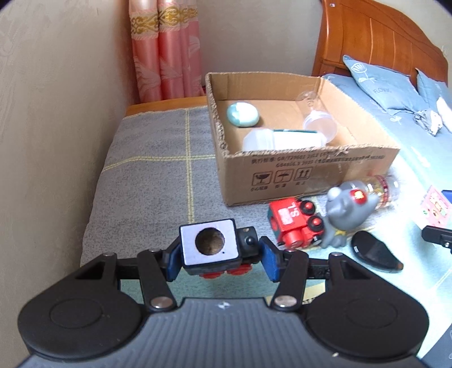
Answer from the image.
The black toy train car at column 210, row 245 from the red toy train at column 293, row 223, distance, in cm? 10.9 centimetres
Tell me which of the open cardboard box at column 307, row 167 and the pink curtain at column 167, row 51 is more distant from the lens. the pink curtain
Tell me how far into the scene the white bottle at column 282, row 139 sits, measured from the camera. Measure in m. 0.205 metres
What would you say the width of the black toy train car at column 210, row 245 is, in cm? 4.6 centimetres
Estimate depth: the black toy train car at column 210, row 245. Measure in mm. 124 millimetres
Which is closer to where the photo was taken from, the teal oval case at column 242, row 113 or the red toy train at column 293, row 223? the red toy train
